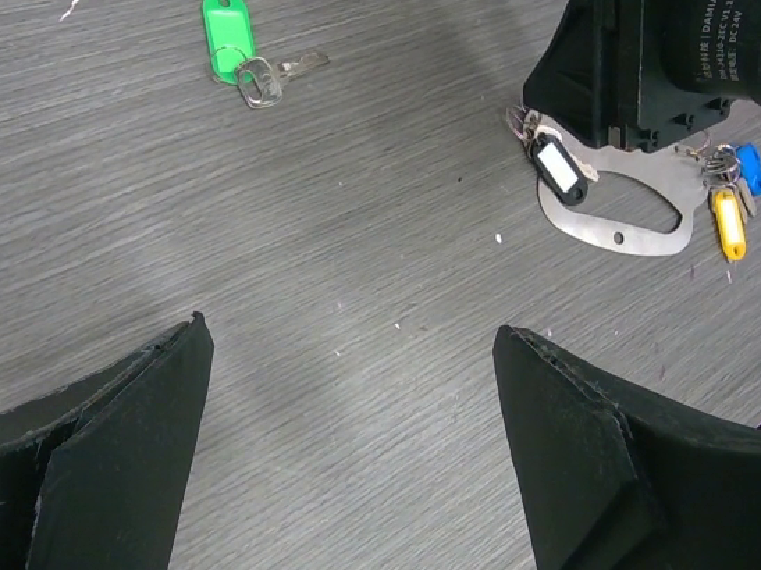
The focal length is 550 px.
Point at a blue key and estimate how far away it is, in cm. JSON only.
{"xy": [750, 166], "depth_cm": 38.1}
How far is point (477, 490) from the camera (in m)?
0.281
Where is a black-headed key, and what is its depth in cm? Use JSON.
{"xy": [559, 166], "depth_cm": 32.3}
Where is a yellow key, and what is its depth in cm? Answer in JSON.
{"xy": [729, 221], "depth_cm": 36.8}
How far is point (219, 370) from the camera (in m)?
0.245
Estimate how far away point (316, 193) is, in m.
0.273
